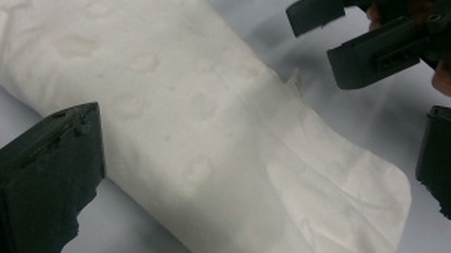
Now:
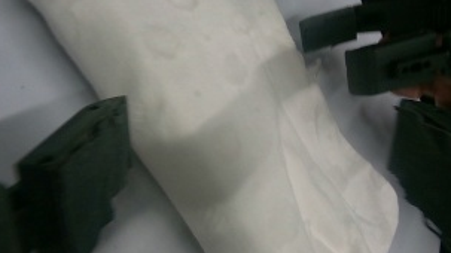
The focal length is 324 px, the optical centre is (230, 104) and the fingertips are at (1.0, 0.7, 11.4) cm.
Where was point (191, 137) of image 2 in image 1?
[165, 176]
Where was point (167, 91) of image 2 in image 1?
[139, 144]
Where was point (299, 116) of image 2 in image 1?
[284, 127]
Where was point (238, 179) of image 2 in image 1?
[214, 199]
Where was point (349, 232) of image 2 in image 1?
[350, 221]
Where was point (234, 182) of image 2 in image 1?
[209, 202]
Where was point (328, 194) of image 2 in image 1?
[323, 190]
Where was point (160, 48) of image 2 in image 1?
[127, 112]
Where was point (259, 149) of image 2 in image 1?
[234, 168]
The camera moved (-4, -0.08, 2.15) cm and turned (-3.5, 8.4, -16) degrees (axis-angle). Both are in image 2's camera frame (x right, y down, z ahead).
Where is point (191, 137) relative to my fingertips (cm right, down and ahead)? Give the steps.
Match in image 1: (165, 176)
Lens distortion: small
Without the rotation = (165, 176) rotated by (3.5, -8.4, 16) degrees = (100, 130)
Disparity in x = 100 − 191 = -91 px
Pixels from centre = 100 − 230 = -130 px
Depth = (focal length × move right − pixels from centre × move ahead) ÷ disparity = (324 × (-4) − (-130) × 2.15) ÷ (-91) = (-1296 − (-279.5)) ÷ (-91) = -1016.5 ÷ (-91) = 11.2 cm
Right of the camera = (x − centre x) × depth ÷ focal length = (191 − 230) × 11.2 ÷ 324 = -1.3 cm
Down from the camera = (y − centre y) × depth ÷ focal length = (137 − 104) × 11.2 ÷ 324 = 1.1 cm
Offset = (right, down, depth) − fingertips = (-1.3, 1.1, 11.2) − (1.0, 0.7, 11.4) = (-2.3, 0.4, -0.2) cm
Between the fingers? maybe
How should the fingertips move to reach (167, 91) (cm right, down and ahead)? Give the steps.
Match in image 1: (139, 144)
Lens distortion: small
Without the rotation = (139, 144) rotated by (3.5, -8.4, 16) degrees = (81, 91)
Disparity in x = 81 − 167 = -86 px
Pixels from centre = 81 − 230 = -149 px
Depth = (focal length × move right − pixels from centre × move ahead) ÷ disparity = (324 × (-4) − (-149) × 2.15) ÷ (-86) = (-1296 − (-320.35)) ÷ (-86) = -975.65 ÷ (-86) = 11.3 cm
Right of the camera = (x − centre x) × depth ÷ focal length = (167 − 230) × 11.3 ÷ 324 = -2.2 cm
Down from the camera = (y − centre y) × depth ÷ focal length = (91 − 104) × 11.3 ÷ 324 = -0.5 cm
Offset = (right, down, depth) − fingertips = (-2.2, -0.5, 11.3) − (1.0, 0.7, 11.4) = (-3.2, -1.2, -0.1) cm
Between the fingers? maybe
